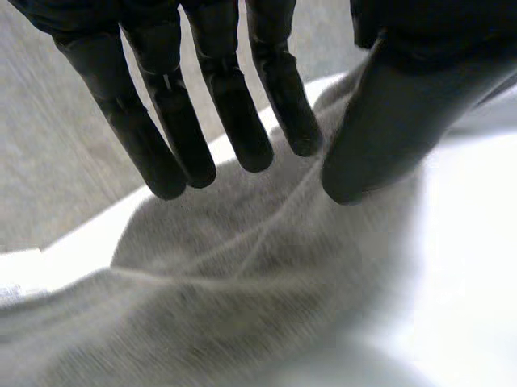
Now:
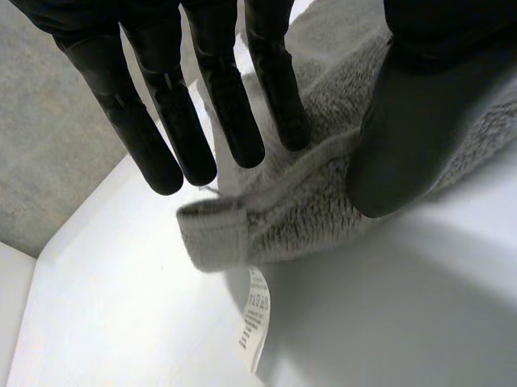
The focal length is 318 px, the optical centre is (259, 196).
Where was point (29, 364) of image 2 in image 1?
out of view
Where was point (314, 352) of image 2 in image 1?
out of view
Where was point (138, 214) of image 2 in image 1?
out of view
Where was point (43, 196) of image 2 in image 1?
out of view
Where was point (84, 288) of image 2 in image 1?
out of view
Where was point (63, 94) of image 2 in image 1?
out of view
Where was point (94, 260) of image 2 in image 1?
out of view
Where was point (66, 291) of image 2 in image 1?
out of view
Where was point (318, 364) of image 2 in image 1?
out of view
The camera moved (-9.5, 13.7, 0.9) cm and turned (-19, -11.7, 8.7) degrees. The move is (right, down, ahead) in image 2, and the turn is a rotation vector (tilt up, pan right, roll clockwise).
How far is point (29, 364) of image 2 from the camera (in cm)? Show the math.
Match in image 1: out of view, so can't triangulate
Depth by eye ≈ 34.5 cm
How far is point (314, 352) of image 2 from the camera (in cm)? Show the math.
Match in image 1: out of view, so can't triangulate
Depth by eye ≈ 15.3 cm
